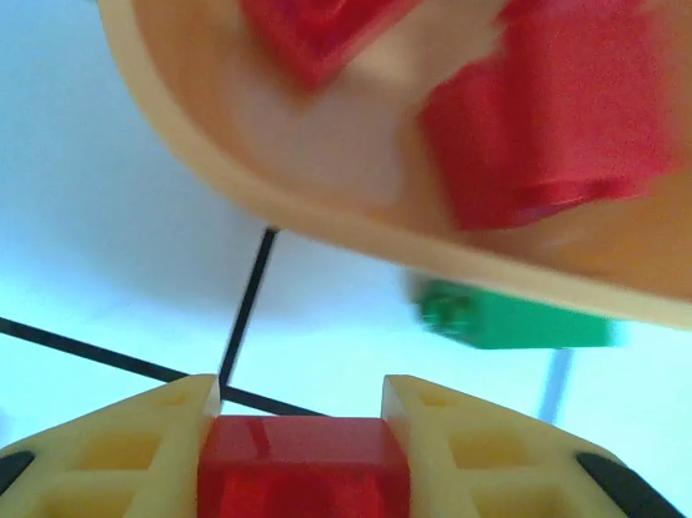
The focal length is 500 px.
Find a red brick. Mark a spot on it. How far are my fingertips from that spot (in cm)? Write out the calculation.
Where the fingertips would meet: at (297, 401), depth: about 9.4 cm
Red brick: at (305, 466), depth: about 6.3 cm
Ahead = object depth - fingertip depth = 6.3 - 9.4 = -3.1 cm
Right of the fingertips: about 0.1 cm
Down from the fingertips: about -0.3 cm
Straight-line distance = sqrt(ahead^2 + right^2 + down^2) = sqrt((-3.1)^2 + 0.1^2 + (-0.3)^2) = 3.1 cm
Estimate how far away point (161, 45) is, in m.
0.095
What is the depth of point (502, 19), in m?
0.156
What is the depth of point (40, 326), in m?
0.137
